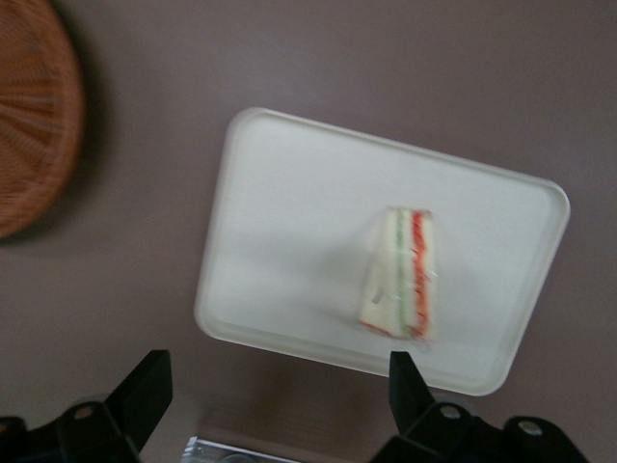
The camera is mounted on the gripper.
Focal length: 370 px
How far back from the lens is the surface at column 227, row 69? Reply in plain English.
Around 15.3 inches.
In this picture, how far from the camera is the surface at column 223, row 449? Reply in plain English.
Depth: 18.9 inches.
Which is nearest the camera out of the surface at column 526, row 67 and the surface at column 58, row 429? Reply in plain English.
The surface at column 58, row 429, I think.
What is the depth value of the surface at column 296, row 342? Reply in plain English.
Maybe 17.7 inches.
What is the depth value of the surface at column 335, row 364? Reply in plain English.
Its depth is about 17.9 inches.
please estimate depth for the surface at column 599, row 270
Reply in plain English.
That's 16.8 inches.
